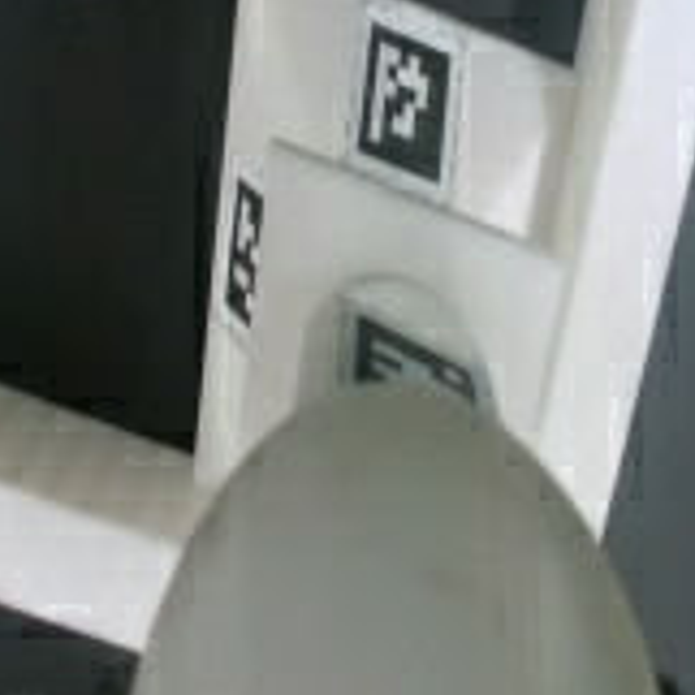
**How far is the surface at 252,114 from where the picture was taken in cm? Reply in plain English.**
17.4 cm from the camera.

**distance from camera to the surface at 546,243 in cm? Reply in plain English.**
It's roughly 18.1 cm from the lens.

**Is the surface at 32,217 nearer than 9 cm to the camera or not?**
nope

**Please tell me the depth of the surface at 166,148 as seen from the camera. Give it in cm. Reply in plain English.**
The depth is 18.6 cm.

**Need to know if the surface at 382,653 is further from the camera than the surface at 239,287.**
nope

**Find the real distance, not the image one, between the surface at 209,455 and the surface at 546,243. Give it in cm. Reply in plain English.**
It's about 9.7 cm.

